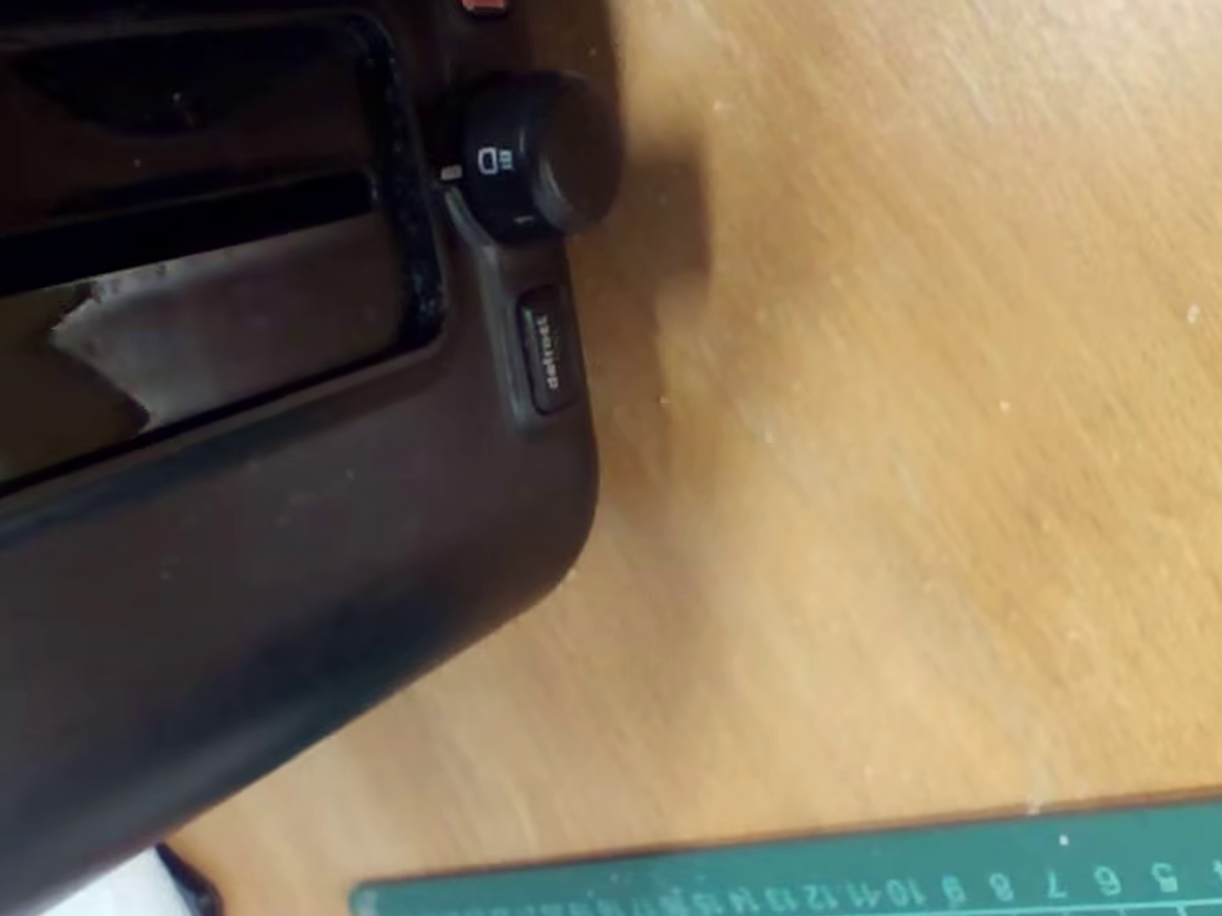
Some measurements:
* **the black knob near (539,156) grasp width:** 4 cm
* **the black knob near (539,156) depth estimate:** 27 cm
